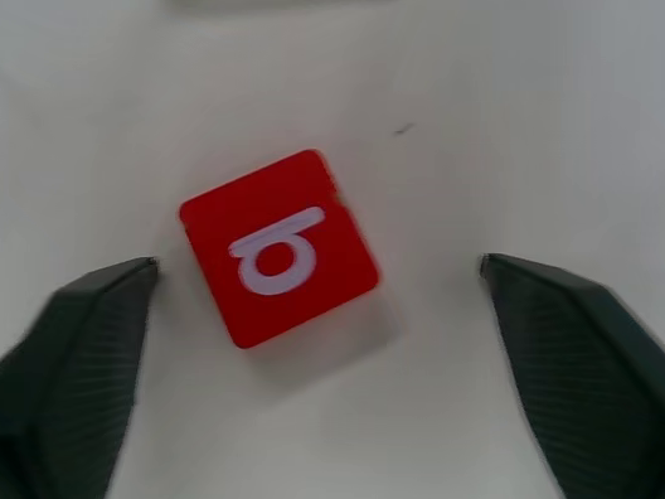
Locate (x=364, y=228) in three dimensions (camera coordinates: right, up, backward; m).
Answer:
(0.007, 0.005, -0.109)

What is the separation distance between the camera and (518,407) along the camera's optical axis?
0.096m

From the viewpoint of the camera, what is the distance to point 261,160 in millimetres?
109

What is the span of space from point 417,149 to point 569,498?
7.0 centimetres

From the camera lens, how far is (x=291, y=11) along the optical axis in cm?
11.0

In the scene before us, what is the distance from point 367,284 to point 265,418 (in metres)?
0.033

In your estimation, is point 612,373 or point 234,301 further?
point 234,301

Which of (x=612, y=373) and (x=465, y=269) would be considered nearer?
(x=612, y=373)

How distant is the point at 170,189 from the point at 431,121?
0.059m

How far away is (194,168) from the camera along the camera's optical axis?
0.107 m

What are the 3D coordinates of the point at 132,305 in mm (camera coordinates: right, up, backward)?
(-34, -9, -82)

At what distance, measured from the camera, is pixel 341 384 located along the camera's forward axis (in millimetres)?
101

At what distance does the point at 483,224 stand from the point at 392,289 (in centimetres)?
2.4

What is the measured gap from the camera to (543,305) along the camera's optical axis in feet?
0.268

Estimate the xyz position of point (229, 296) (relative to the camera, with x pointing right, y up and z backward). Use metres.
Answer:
(-0.019, -0.009, -0.092)

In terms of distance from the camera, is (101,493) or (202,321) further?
(202,321)

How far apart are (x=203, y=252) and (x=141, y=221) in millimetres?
21

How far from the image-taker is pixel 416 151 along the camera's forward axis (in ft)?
0.362

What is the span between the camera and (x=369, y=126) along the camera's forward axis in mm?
111

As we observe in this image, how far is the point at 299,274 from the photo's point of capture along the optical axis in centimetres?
9.4
